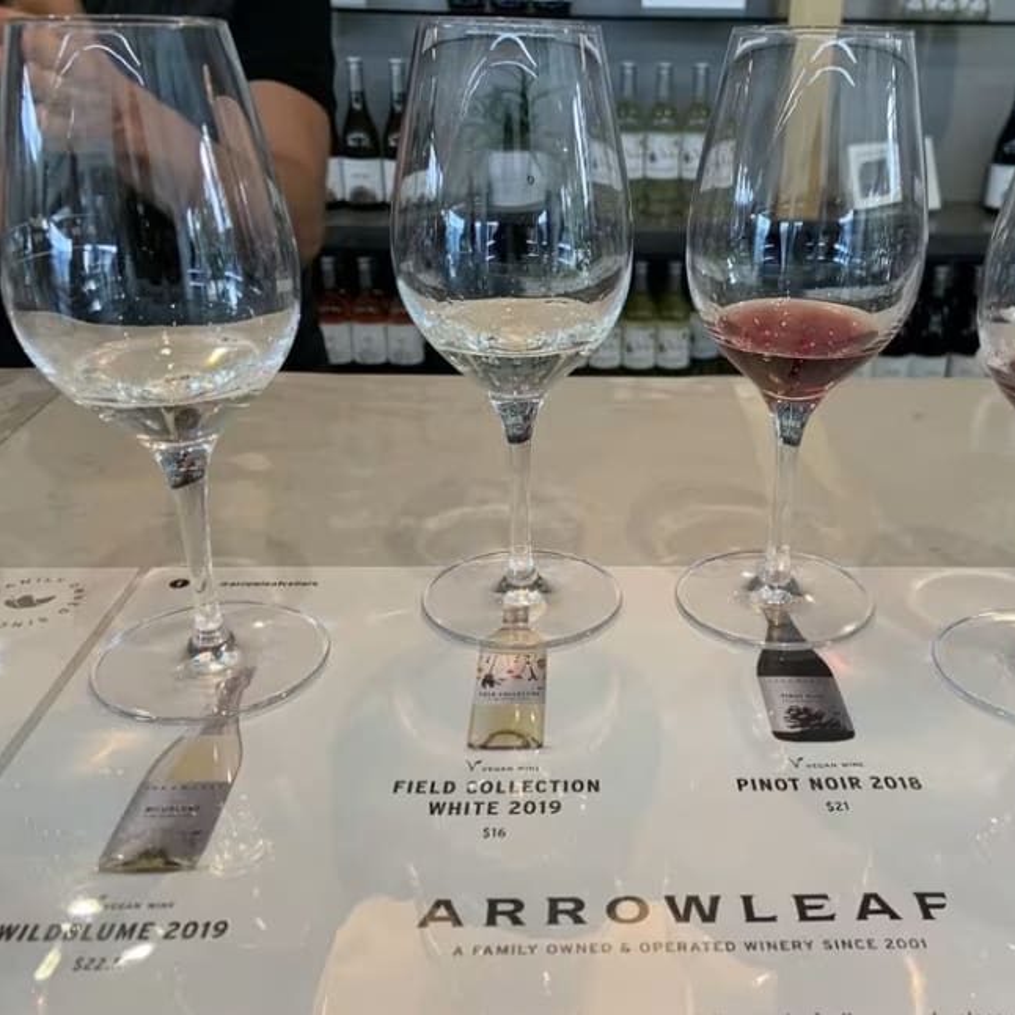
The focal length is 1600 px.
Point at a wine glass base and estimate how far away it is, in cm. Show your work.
Pixel: (194, 685)
Edges: (90, 685), (329, 644)
Apparent span = √((329 − 90)² + (685 − 644)²) = 242 px
True span ≈ 7.2 cm
Distance from the camera = focal length × true span ÷ apparent span = 1600 × 7.2 ÷ 242 = 47.6 cm
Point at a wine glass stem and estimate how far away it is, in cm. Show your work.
Pixel: (195, 538)
Edges: (183, 445), (212, 652)
Apparent span = √((212 − 183)² + (652 − 445)²) = 209 px
True span ≈ 6.2 cm
Distance from the camera = focal length × true span ÷ apparent span = 1600 × 6.2 ÷ 209 = 47.5 cm
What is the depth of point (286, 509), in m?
0.59
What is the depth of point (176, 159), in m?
0.42
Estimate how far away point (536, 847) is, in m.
0.40
